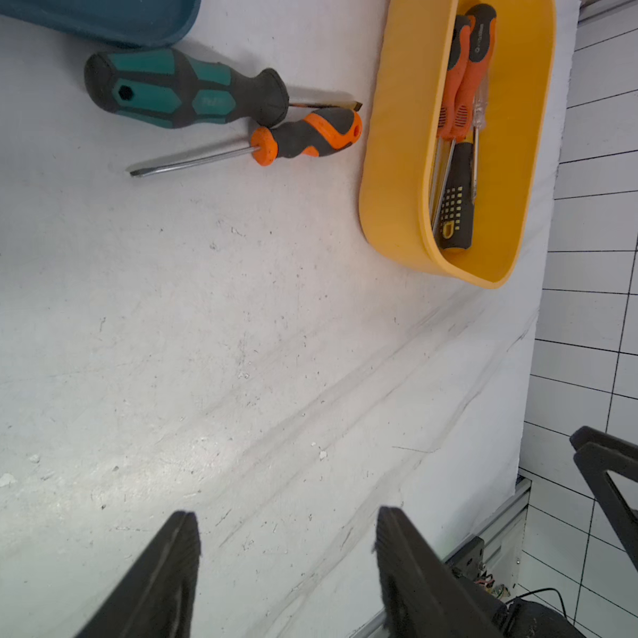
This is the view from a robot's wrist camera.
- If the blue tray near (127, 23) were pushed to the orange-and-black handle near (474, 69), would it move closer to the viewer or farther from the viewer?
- farther
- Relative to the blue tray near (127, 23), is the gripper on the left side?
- no
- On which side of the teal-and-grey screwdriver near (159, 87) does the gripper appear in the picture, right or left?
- right
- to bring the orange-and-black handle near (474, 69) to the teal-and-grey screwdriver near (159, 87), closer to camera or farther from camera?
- closer
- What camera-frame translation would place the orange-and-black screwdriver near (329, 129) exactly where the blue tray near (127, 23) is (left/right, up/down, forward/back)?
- 101 mm to the left, 18 mm up, 55 mm back
